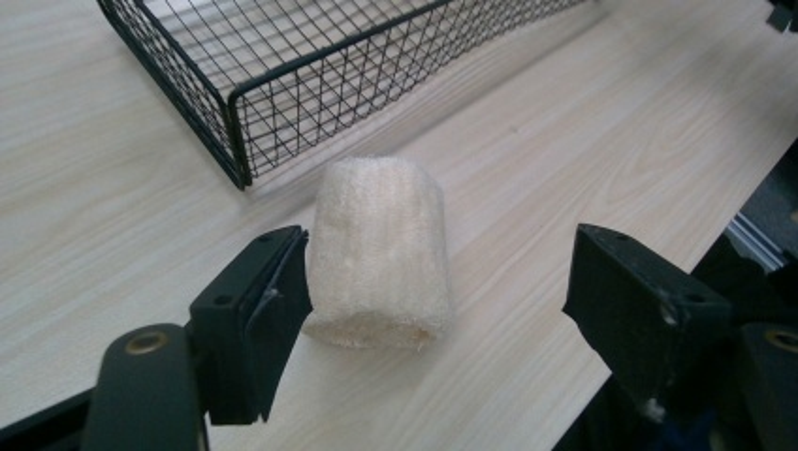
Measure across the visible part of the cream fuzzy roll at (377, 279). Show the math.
Real size ≈ 9.0 cm
Opposite edges: (376, 347), (381, 159)
Size in the image = √((381 − 376)² + (347 − 159)²) = 188 px
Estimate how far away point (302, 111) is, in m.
0.254
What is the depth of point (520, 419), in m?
0.212
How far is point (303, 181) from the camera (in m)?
0.238
